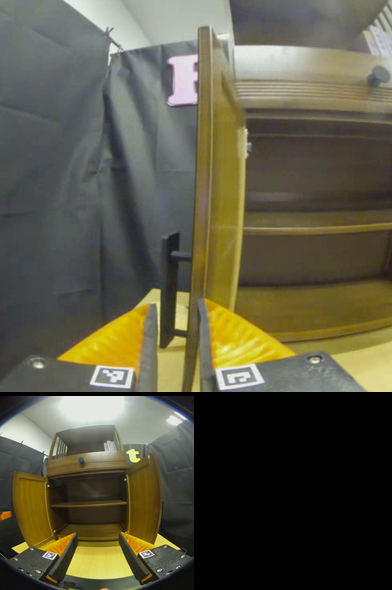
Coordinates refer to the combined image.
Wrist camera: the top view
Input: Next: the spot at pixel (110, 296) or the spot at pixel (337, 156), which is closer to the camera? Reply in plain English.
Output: It's the spot at pixel (337, 156).
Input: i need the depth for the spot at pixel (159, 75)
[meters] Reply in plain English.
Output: 1.61 m.
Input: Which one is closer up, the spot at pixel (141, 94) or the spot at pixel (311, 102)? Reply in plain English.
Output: The spot at pixel (311, 102) is the nearer one.
